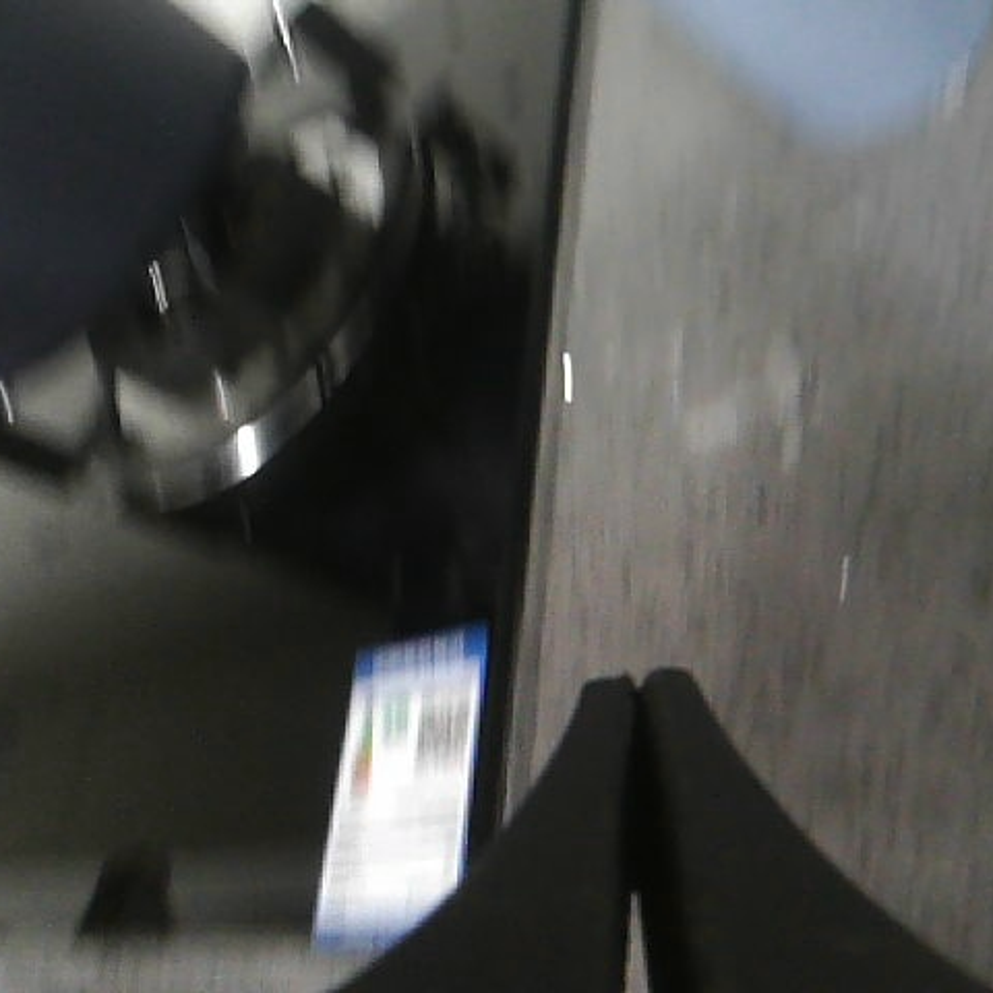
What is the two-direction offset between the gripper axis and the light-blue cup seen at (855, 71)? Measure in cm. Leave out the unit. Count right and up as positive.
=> (4.7, 7.5)
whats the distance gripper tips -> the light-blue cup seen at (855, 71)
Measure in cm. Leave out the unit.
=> 16.4
